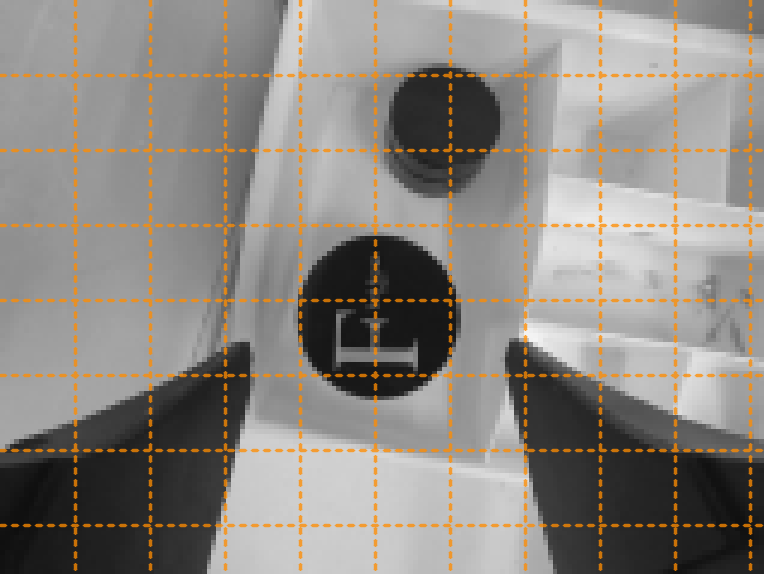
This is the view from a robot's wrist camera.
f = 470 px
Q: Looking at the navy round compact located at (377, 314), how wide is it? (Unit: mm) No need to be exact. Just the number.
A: 63
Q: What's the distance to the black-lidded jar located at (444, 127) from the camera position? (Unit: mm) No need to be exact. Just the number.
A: 186
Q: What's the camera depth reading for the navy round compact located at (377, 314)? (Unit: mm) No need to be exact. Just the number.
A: 179
